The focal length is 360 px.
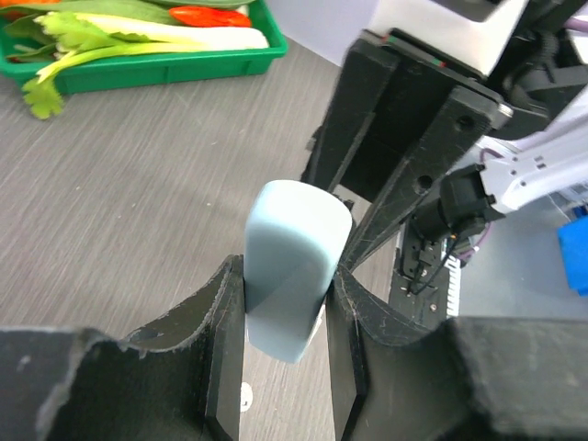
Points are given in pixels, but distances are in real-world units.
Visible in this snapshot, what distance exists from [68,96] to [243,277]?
0.471m

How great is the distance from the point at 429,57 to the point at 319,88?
500 millimetres

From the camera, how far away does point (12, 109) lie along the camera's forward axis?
16.71 inches

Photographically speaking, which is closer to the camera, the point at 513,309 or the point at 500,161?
the point at 500,161

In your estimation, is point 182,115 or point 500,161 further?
point 182,115

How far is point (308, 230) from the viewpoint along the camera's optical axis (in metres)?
0.106

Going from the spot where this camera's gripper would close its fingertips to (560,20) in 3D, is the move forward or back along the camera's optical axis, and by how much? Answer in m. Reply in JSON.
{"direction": "forward", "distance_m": 0.041}

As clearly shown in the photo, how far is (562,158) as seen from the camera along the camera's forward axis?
0.407 meters

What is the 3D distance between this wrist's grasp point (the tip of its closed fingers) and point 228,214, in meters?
0.345

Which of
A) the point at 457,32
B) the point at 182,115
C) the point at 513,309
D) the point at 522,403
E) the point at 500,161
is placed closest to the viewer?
the point at 522,403

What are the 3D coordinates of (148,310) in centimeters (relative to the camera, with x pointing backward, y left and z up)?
(-40.3, 16.4, -9.8)

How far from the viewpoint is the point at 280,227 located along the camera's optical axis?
106 mm

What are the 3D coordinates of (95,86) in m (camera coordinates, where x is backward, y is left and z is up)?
(-0.461, 0.258, 0.175)

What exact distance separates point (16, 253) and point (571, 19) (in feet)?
1.630

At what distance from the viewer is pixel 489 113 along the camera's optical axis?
0.151 m

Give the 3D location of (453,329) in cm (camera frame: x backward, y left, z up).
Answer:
(-3.5, -1.5, -1.0)

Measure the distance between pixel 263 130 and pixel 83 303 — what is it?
336mm

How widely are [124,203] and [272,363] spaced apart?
10.37 inches

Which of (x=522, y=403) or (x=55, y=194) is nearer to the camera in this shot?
(x=522, y=403)

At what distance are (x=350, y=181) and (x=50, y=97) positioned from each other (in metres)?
0.379

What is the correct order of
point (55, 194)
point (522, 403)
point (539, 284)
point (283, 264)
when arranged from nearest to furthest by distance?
point (522, 403), point (283, 264), point (55, 194), point (539, 284)

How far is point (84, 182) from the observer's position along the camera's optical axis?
426mm

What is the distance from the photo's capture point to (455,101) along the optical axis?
0.152m

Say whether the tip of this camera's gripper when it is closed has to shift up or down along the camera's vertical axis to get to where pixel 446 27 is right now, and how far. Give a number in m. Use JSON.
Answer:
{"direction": "up", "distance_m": 0.104}

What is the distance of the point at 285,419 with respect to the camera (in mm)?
416

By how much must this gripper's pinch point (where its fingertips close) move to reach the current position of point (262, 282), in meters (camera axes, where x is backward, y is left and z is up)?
(0.024, 0.008, -0.003)

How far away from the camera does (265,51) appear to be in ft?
1.734
